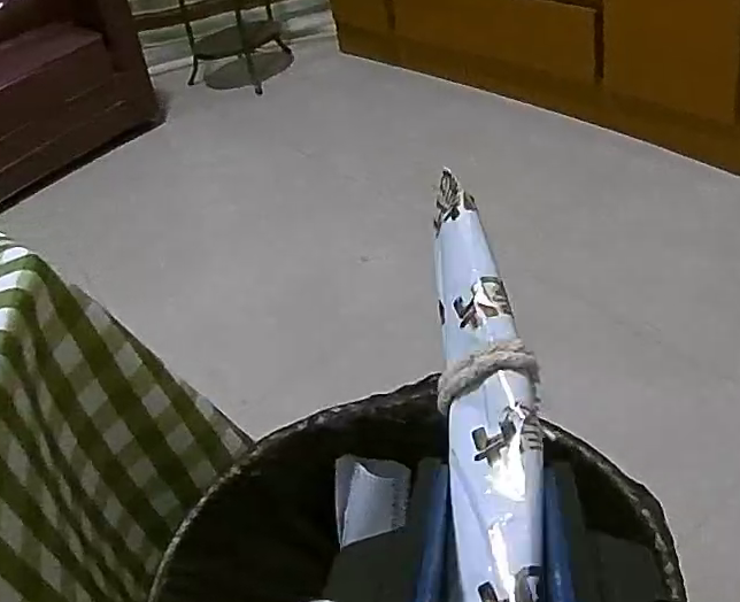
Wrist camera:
Question: 10 feet — is the spot at (79,225) closer than that to the camera? Yes or no?
Answer: Yes.

Question: How far from the camera would you say the spot at (77,109) is? No need to be exact.
Answer: 6 feet.

Question: Which one is deeper in the image, the spot at (177,36) or the spot at (363,237)?
Answer: The spot at (177,36).

Question: How far is the spot at (386,194) from where the picture was taken? No need to be exact.
Answer: 4 feet.

Question: Would you say the spot at (540,55) or the spot at (477,364) is farther from the camera?
Answer: The spot at (540,55).

